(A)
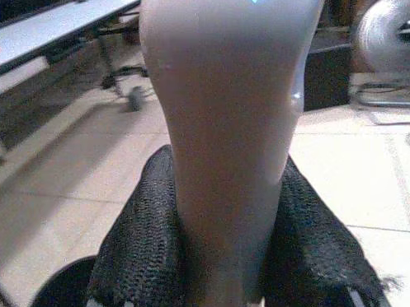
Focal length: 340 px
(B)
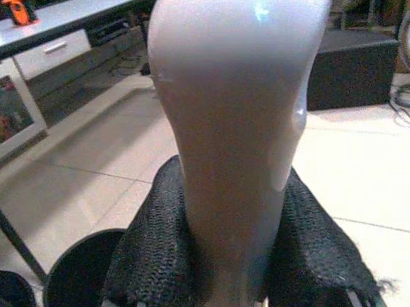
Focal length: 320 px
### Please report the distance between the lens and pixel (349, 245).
68 mm

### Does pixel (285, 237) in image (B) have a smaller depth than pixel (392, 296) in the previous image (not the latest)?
yes

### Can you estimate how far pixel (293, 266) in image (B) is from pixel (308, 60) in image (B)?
43 mm

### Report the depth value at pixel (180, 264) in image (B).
57 mm

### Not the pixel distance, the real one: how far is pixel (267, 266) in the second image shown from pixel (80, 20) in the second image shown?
933 mm

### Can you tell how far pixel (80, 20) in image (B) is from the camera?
842 mm

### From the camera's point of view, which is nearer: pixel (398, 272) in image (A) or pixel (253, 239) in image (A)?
pixel (253, 239) in image (A)

